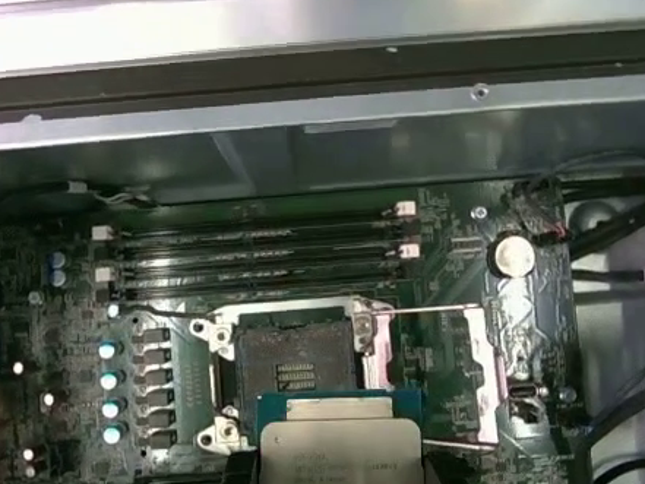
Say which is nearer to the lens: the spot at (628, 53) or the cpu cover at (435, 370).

The spot at (628, 53).

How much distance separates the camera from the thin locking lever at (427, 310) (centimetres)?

Around 29.3 cm.

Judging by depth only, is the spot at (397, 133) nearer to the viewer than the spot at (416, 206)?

Yes.

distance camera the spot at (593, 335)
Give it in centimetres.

Around 30.8 cm.

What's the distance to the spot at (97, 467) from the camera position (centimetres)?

Around 28.3 cm.

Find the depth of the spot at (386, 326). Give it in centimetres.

Around 29.2 cm.

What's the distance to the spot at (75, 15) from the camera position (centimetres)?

Around 32.7 cm.

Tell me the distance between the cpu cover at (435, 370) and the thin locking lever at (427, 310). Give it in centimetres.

Around 3.0 cm.

